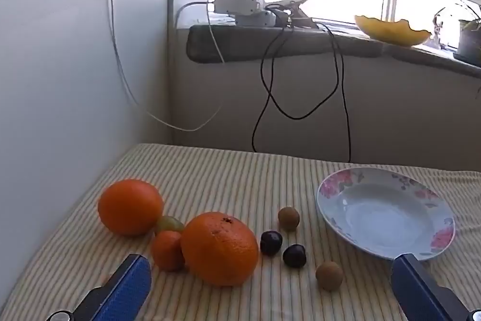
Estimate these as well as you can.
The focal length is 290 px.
Euclidean the small orange fruit located at (x=219, y=248)–the plate located at (x=389, y=215):
8.9 inches
the small orange fruit located at (x=219, y=248) grip opening:
2.7 inches
the plate located at (x=389, y=215) depth from viewpoint:
13.7 inches
